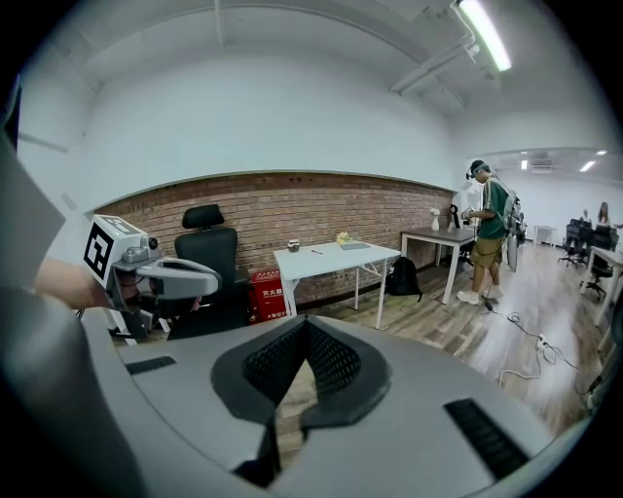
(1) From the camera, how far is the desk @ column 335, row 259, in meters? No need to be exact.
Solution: 0.91 m
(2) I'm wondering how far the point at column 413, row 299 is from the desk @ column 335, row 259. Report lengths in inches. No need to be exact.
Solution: 55 in
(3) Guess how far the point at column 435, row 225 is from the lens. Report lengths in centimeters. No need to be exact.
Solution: 166 cm
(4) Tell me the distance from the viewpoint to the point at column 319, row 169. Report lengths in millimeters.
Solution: 1226 mm
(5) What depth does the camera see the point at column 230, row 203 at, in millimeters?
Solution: 1173 mm
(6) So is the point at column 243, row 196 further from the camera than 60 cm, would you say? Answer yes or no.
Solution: Yes
